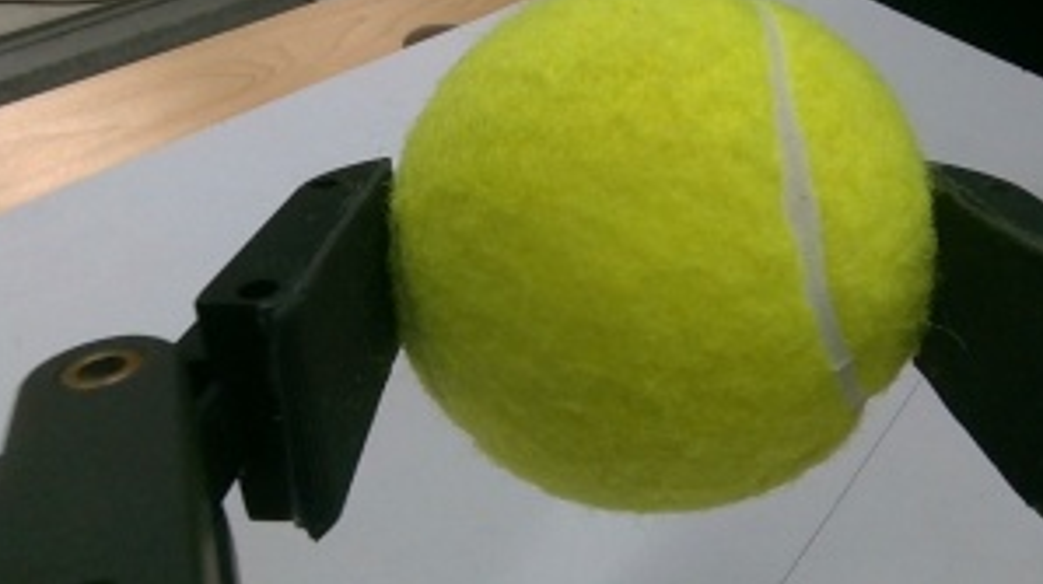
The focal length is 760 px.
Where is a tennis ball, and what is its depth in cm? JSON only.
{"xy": [659, 208], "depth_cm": 7.9}
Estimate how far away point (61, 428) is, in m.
0.064
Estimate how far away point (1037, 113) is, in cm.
45.1
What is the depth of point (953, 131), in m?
0.424
